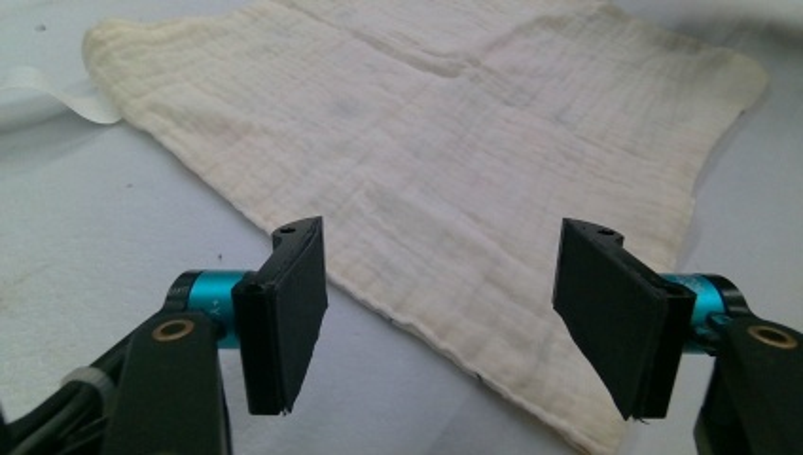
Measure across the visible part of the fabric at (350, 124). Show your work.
Physical size ≈ 32.9 cm
Opposite edges: (102, 23), (674, 257)
Size in pixels = √((674 − 102)² + (257 − 23)²) = 618 px
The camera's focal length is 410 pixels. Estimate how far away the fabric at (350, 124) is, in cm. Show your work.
Depth = focal length × physical size / size in pixels = 410 × 32.9 / 618 = 21.8 cm
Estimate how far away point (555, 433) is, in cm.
12.8
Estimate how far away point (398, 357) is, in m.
0.140
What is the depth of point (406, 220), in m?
0.175
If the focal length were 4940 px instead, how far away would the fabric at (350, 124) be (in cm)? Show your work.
Depth = focal length × physical size / size in pixels = 4940 × 32.9 / 618 = 263.0 cm
